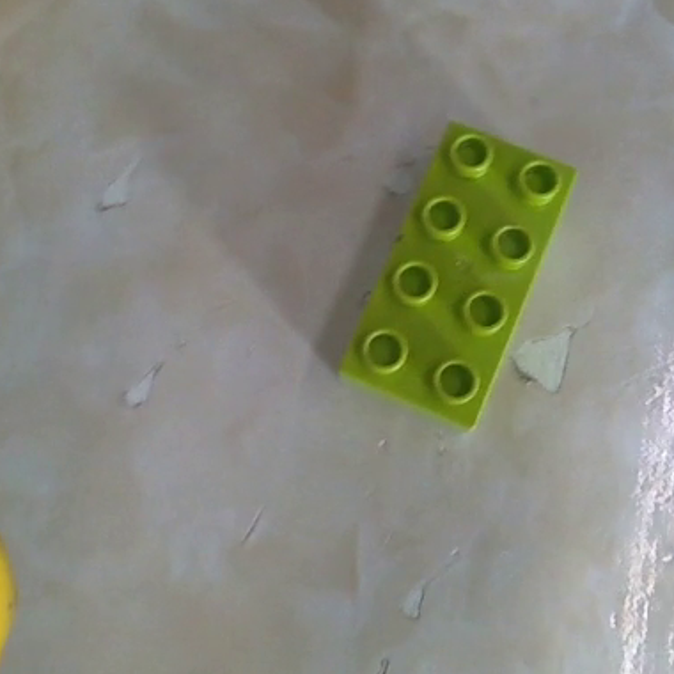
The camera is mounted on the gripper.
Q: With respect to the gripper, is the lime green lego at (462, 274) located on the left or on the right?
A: Right, as far as I can tell.
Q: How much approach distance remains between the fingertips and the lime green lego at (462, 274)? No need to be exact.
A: The lime green lego at (462, 274) is 7 cm ahead.
